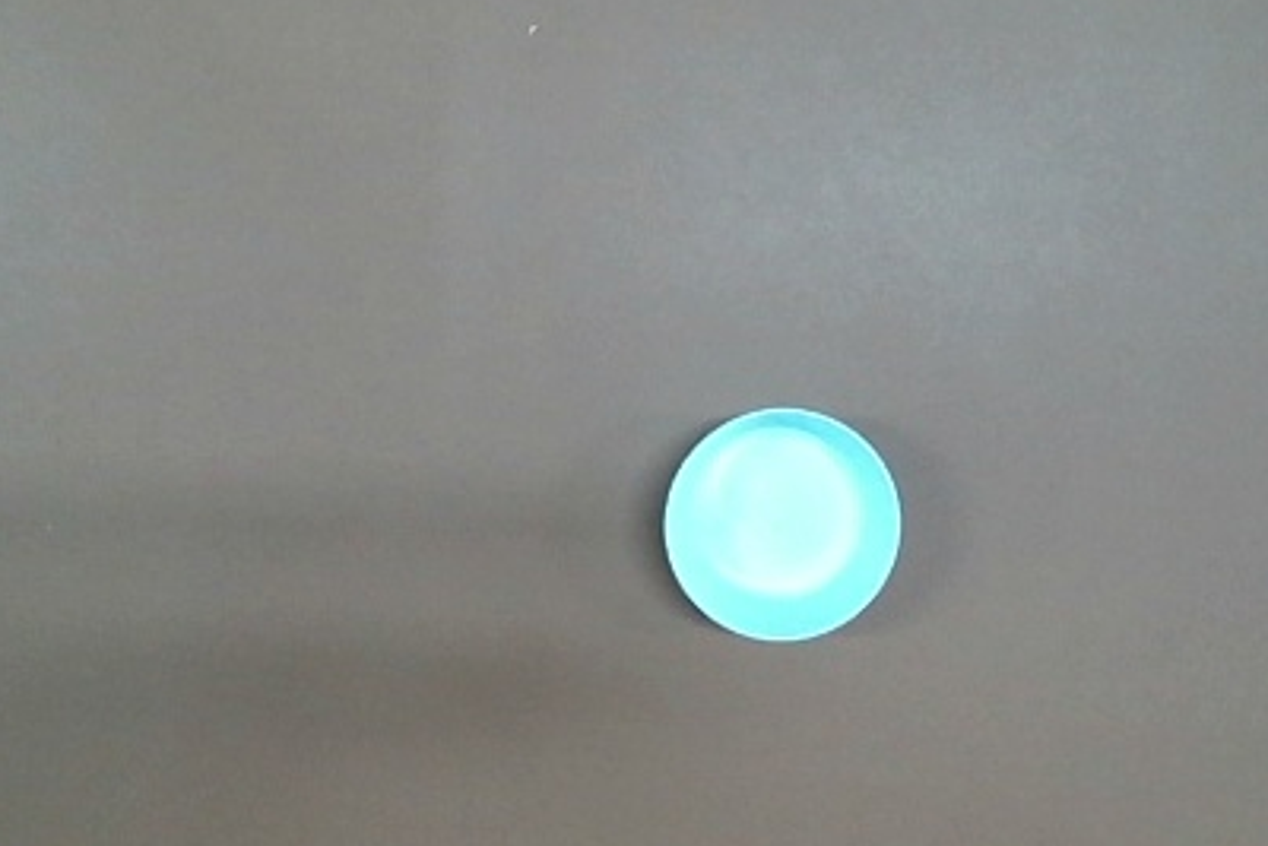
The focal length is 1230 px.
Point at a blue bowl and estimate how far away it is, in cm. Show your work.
Location: (781, 527)
Opposite edges: (664, 525), (901, 525)
Size in the image = 901 - 664 = 237 px
Actual size: about 12.3 cm
Distance = focal length * actual size / size in the image = 1230 * 12.3 / 237 = 63.8 cm
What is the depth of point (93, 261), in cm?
65.3
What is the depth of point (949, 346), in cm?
65.3
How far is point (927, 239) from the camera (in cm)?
64.5
